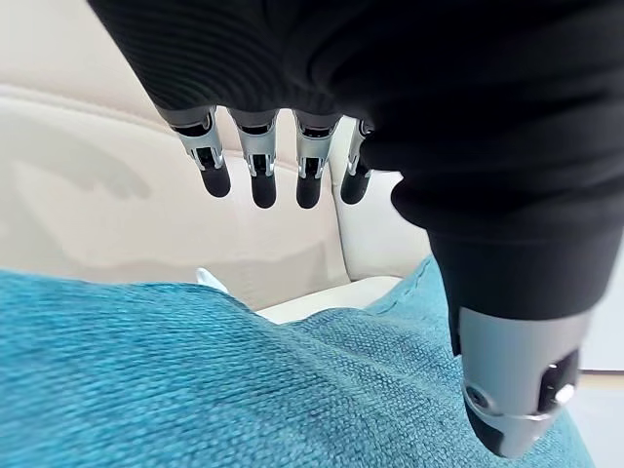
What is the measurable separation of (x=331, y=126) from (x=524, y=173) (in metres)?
0.083

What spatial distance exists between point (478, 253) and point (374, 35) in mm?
43

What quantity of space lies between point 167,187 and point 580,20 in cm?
30.8

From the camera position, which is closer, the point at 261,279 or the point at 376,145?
the point at 376,145

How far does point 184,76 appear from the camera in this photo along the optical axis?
7.1 centimetres

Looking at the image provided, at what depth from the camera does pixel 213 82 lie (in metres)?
0.073

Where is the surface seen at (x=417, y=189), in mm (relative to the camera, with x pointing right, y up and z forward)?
(20, 11, 61)

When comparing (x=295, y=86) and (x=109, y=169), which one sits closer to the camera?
(x=295, y=86)

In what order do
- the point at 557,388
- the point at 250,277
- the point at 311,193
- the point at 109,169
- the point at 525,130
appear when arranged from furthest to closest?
the point at 250,277, the point at 109,169, the point at 311,193, the point at 557,388, the point at 525,130

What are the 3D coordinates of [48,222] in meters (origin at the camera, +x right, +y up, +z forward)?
(-0.192, 0.014, 0.208)

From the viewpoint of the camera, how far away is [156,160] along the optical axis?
0.922 feet

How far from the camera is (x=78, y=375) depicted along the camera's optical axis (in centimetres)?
7.5

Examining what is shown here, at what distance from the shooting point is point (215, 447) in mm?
79

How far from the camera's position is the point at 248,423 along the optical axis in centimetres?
8.6

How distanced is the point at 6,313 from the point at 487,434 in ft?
0.423

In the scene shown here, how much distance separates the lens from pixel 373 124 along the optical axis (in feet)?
0.203

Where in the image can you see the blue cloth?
[243,390]

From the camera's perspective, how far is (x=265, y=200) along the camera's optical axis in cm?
17.7
